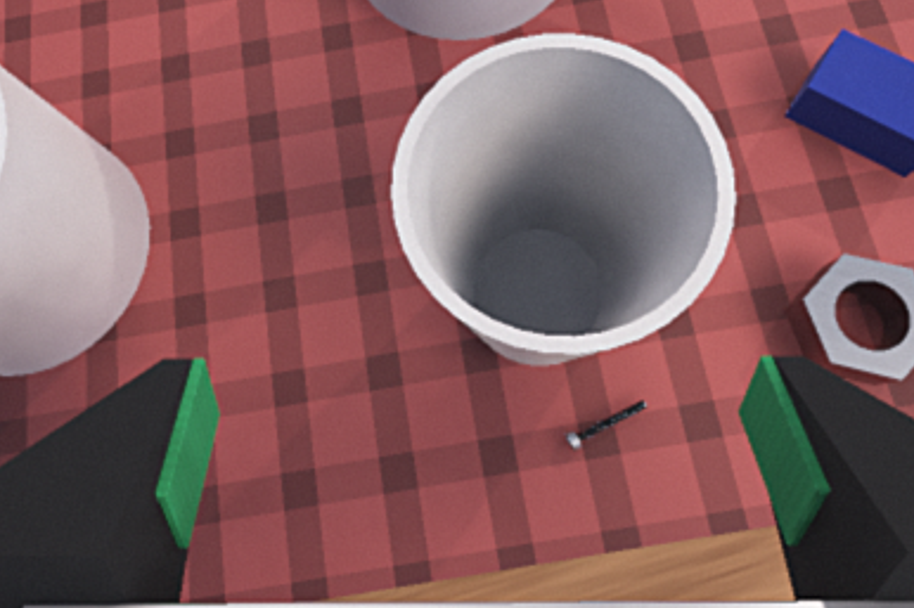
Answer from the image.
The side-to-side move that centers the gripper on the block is 12.6 centimeters right.
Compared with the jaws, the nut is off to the right.
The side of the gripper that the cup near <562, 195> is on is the right.
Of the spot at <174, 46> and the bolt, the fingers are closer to the bolt.
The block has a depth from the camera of 23.5 centimeters.
